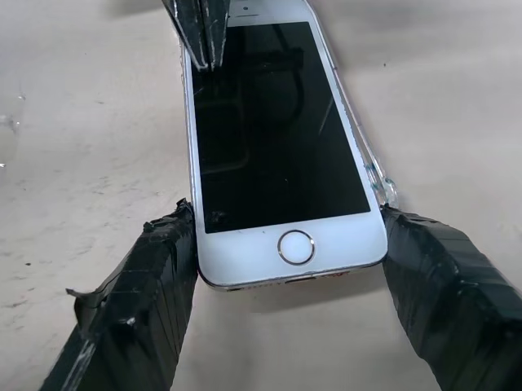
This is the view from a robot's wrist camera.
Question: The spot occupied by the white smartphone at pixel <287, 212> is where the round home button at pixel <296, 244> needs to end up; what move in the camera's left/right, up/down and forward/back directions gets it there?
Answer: 0.2 cm to the left, 0.9 cm up and 0.4 cm forward

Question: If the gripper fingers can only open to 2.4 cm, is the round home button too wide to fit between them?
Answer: no

